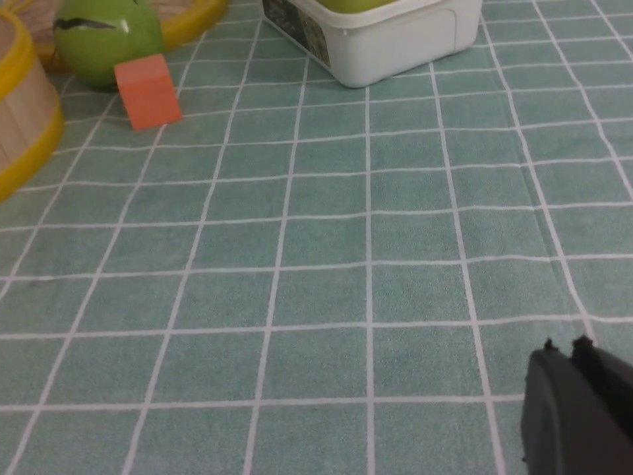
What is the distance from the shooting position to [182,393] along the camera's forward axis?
0.270 m

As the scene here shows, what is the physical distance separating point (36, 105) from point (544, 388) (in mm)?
407

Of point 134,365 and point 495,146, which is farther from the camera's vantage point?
point 495,146

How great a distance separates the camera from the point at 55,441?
259mm

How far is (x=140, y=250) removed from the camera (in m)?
0.345

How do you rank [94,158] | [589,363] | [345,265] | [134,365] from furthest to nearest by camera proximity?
[94,158], [345,265], [134,365], [589,363]

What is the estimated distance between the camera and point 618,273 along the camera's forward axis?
29.4cm

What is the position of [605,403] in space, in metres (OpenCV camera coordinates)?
(0.044, 0.025, 0.091)

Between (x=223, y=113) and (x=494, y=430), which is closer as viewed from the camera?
(x=494, y=430)

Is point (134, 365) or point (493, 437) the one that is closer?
point (493, 437)

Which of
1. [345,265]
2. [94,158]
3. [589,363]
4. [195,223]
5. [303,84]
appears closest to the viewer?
[589,363]

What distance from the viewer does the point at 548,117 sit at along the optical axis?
1.314 ft

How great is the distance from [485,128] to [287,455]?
25.7 cm

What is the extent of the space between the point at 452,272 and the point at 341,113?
0.568 ft

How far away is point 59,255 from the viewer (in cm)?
35.0

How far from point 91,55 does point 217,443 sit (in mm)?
325

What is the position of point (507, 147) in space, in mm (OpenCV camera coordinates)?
(122, -57, 380)

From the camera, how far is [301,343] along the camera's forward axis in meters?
0.283

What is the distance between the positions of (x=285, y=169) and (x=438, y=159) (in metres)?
0.098

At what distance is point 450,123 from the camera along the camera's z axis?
0.408m

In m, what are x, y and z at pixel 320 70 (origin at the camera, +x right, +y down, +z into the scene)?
(0.003, -0.133, 0.480)

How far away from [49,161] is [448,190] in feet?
0.899

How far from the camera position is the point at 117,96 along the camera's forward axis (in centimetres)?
48.1
